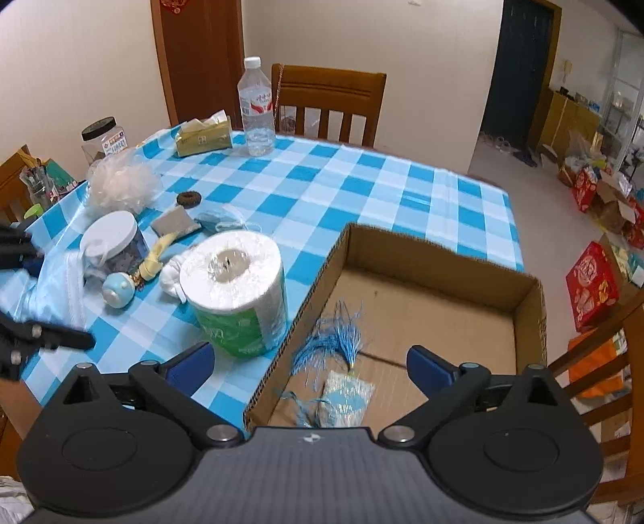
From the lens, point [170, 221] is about 0.448 meters away.
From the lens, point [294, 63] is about 1.746 meters away.
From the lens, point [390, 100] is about 1.740 meters away.
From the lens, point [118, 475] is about 0.036 meters away.
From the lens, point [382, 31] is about 1.382 meters away.
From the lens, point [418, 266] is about 0.343 meters away.
